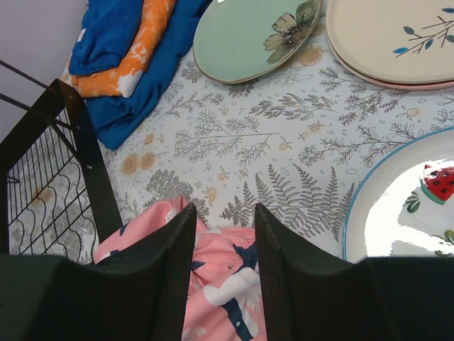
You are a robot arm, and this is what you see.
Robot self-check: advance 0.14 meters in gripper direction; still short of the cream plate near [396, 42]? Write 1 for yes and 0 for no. 1
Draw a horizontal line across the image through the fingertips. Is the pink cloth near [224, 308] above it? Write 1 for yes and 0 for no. 0
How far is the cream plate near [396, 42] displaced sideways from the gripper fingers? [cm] 17 centimeters to the right
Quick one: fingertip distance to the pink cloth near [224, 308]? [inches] 6 inches
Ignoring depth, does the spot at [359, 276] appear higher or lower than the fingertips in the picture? lower
